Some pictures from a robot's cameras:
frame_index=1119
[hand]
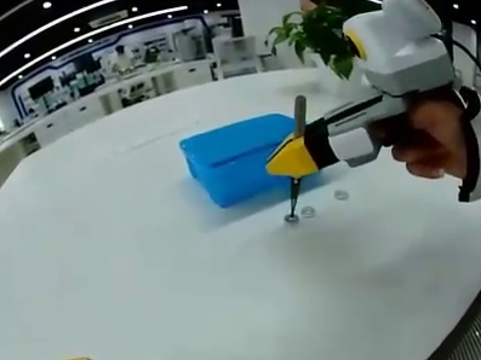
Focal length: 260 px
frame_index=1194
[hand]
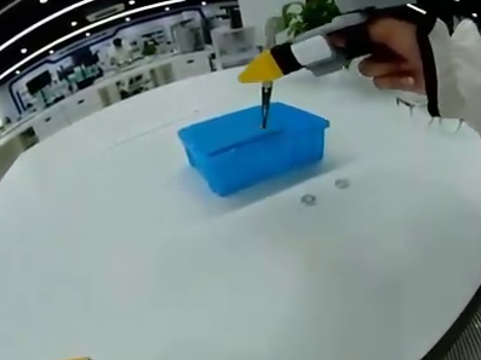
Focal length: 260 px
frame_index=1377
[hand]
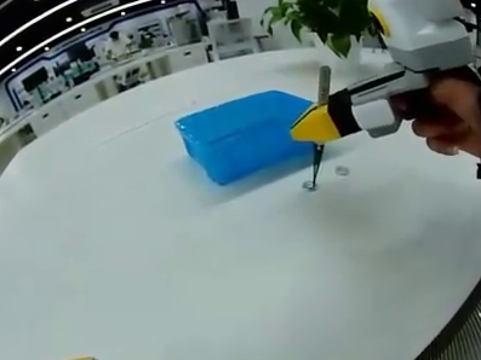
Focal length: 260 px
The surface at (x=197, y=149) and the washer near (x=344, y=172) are 165 mm apart.
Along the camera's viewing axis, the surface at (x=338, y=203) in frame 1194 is 257 mm out.
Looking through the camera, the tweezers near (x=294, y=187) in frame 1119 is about 232 mm away.
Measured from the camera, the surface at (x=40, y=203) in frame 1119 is 399 mm away.
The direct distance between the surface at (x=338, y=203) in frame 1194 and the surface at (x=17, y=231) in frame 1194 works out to 490 mm.
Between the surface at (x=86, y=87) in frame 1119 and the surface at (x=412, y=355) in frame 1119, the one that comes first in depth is the surface at (x=412, y=355) in frame 1119.
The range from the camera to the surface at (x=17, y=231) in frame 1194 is 311 mm.
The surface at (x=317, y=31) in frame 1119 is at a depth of 608 mm.
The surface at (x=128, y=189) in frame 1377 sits 316 mm from the camera.
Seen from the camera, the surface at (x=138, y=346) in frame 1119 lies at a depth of 155 mm.
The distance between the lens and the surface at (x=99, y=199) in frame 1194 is 333 mm.
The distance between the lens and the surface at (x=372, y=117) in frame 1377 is 169 mm.
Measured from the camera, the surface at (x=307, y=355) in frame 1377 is 130 mm away.
